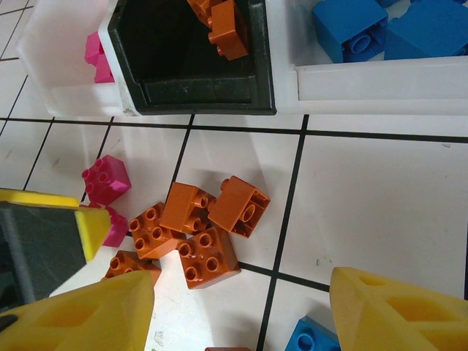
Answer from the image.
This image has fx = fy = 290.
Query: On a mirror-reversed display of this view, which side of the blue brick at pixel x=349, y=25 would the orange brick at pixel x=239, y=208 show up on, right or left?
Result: right
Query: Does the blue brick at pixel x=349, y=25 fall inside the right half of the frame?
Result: yes
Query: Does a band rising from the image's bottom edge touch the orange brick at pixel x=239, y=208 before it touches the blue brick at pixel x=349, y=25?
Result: yes
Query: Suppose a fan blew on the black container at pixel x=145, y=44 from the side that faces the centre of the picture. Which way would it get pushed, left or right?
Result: left
